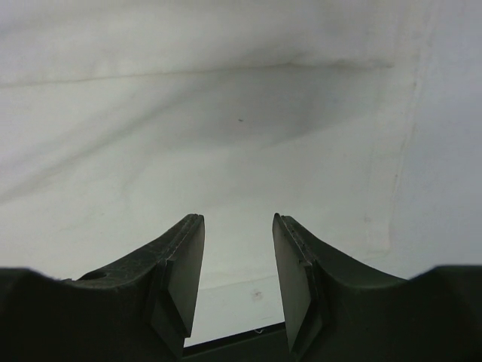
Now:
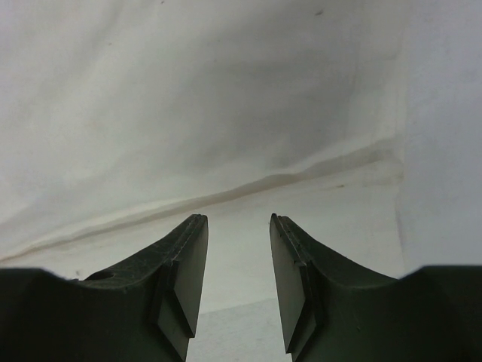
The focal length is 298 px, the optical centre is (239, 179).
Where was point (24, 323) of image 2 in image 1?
on the gripper
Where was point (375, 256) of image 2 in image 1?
[375, 141]
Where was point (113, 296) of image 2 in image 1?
on the gripper
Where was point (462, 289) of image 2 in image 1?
on the gripper
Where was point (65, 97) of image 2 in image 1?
out of view
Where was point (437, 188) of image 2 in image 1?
[456, 43]
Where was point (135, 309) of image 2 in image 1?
on the gripper
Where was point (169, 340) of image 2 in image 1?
on the gripper
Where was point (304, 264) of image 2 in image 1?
on the gripper
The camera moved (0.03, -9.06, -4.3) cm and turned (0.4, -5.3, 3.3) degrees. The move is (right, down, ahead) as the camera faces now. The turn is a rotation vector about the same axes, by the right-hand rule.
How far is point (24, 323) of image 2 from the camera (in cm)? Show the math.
Same point in image 1: it moves with the camera, so can't triangulate
Depth ≈ 3.0 cm
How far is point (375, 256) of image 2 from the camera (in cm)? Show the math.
Same point in image 1: (375, 141)
Lens distortion: small
With the camera's turn undone = (375, 141) rotated by (-0.4, 5.3, -3.3) degrees = (407, 132)
Parallax in y = 132 − 256 = -124 px
Pixels from centre = 132 − 179 = -47 px
Depth = (focal length × move down − pixels from centre × move ahead) / parallax = (298 × (-9.06) − (-47) × (-4.3)) / (-124) = (-2699.88 − 202.1) / (-124) = -2901.98 / (-124) = 23.4 cm
